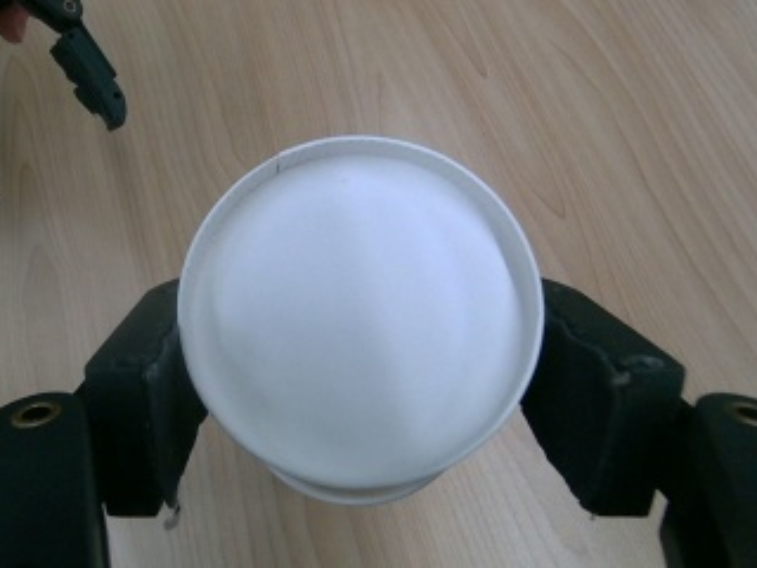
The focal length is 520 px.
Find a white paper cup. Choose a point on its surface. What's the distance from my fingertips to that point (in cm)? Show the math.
Where the fingertips would meet: at (356, 313), depth ~ 11.2 cm
White paper cup: at (360, 297), depth ~ 8.1 cm
Forward = object depth - fingertip depth = 8.1 - 11.2 = -3.1 cm
Right of the fingertips ~ -0.2 cm
Down from the fingertips ~ -0.4 cm
Distance = sqrt(forward**2 + right**2 + down**2) = sqrt((-3.1)**2 + (-0.2)**2 + (-0.4)**2) = 3.1 cm
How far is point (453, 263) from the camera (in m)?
0.082
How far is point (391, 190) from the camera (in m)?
0.086
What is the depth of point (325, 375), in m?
0.078
